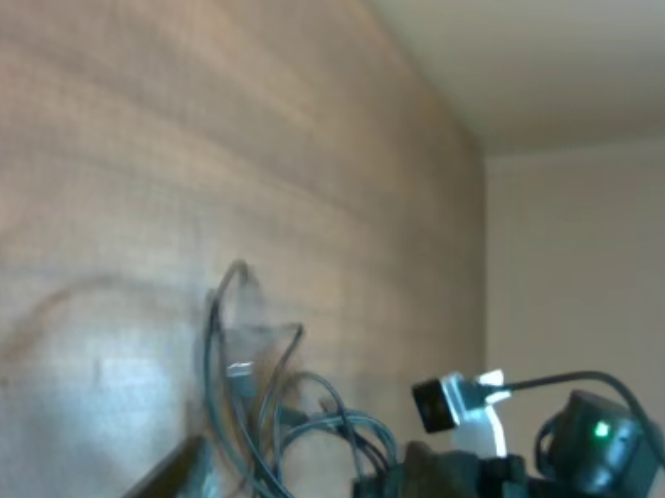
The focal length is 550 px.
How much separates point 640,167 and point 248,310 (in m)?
0.810

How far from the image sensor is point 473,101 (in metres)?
0.839

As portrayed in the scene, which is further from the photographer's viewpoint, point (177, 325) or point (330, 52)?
point (330, 52)

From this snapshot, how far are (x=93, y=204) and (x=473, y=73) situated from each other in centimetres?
61.6

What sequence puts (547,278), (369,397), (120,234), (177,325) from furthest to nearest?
(547,278), (369,397), (177,325), (120,234)

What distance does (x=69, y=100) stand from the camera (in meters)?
0.263

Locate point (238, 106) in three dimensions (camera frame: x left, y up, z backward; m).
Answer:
(0.066, 0.098, -0.381)

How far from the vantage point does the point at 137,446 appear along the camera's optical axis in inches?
11.18

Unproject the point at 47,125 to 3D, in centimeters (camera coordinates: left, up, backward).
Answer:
(13.3, 5.8, -25.2)

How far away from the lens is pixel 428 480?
0.075 m

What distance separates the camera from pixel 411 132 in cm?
68.9

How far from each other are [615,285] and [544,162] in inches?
9.80

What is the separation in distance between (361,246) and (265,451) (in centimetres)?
23.0

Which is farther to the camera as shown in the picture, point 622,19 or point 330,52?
point 622,19

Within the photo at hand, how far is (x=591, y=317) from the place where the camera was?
921mm

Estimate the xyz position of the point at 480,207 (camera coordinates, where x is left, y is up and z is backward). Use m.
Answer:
(-0.265, 0.073, -0.993)

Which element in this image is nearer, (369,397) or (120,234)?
(120,234)

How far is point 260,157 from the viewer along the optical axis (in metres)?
0.402

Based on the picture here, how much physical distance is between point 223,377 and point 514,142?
0.782m

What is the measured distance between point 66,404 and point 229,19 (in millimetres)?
271

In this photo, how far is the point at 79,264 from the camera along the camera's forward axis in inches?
10.30

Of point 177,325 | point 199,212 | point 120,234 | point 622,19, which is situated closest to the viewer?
point 120,234

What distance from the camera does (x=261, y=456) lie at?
378 mm
